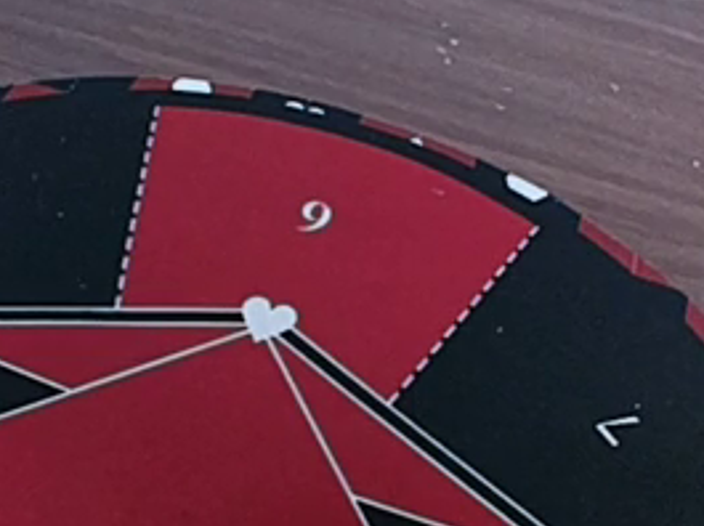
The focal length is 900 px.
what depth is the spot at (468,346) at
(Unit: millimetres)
272 mm

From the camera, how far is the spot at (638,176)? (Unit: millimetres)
329 mm

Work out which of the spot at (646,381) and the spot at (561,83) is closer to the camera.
The spot at (646,381)

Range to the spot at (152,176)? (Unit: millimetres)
300 mm

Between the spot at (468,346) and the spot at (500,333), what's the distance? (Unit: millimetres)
12 mm

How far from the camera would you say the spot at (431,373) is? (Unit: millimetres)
264 mm

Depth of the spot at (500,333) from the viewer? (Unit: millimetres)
276 mm

